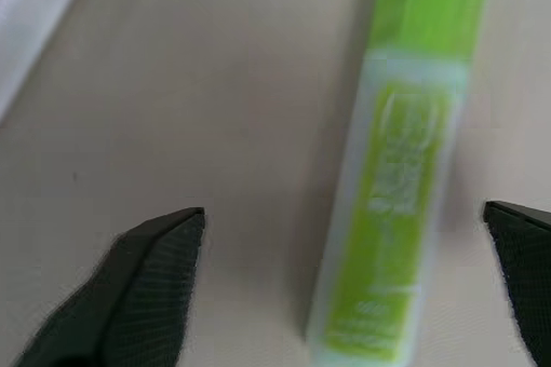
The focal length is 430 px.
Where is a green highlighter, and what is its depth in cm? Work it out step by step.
Location: (378, 256)
Edges: (348, 141), (449, 162)
Apparent size = √((449 - 348)² + (162 - 141)²) = 103 px
True size ≈ 2.5 cm
Depth = focal length · true size / apparent size = 430 · 2.5 / 103 = 10.4 cm
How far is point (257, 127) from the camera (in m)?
0.116
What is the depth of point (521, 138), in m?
0.107
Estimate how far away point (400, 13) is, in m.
0.104
